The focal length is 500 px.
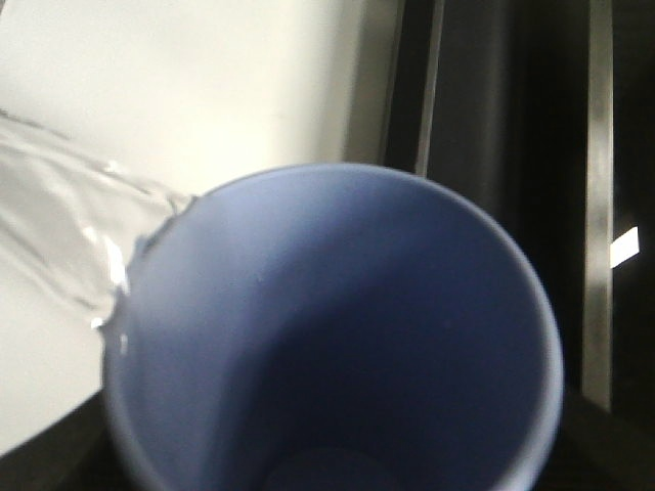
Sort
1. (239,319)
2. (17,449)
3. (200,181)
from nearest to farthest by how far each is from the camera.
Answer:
1. (17,449)
2. (239,319)
3. (200,181)

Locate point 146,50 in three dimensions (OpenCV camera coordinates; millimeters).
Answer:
(-145, -144, 395)

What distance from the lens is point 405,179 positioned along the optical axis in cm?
10.0

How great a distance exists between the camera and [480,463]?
0.299 feet

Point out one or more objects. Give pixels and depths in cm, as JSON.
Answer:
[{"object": "pale-blue cup", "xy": [338, 339], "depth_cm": 13.1}]

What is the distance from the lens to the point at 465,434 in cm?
10.2

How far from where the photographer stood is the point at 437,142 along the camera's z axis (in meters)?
0.323

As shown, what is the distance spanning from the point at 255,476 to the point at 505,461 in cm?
7.8

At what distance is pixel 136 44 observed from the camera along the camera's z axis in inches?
15.60

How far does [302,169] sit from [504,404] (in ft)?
0.188

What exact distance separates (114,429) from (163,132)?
0.339 metres

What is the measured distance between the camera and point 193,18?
0.404 meters

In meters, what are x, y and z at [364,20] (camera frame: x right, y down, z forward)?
(0.027, -0.176, 0.414)

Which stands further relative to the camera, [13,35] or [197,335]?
[13,35]

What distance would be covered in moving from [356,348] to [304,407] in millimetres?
26

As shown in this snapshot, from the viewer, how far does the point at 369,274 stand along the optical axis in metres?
0.117

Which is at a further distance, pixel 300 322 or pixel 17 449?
pixel 300 322

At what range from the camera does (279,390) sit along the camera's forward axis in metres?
0.135
